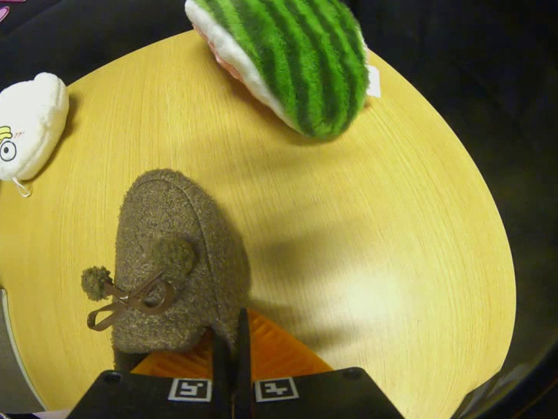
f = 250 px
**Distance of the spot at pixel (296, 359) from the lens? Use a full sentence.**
In this image, the depth of the spot at pixel (296, 359) is roughly 8.8 cm.

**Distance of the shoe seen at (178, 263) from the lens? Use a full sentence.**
In this image, the depth of the shoe seen at (178, 263) is roughly 11.6 cm.

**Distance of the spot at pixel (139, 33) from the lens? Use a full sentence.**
In this image, the depth of the spot at pixel (139, 33) is roughly 35.8 cm.

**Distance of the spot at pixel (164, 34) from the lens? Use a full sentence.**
In this image, the depth of the spot at pixel (164, 34) is roughly 38.1 cm.

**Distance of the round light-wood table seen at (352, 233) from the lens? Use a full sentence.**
In this image, the depth of the round light-wood table seen at (352, 233) is roughly 18.5 cm.

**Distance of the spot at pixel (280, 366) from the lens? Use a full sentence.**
In this image, the depth of the spot at pixel (280, 366) is roughly 8.3 cm.

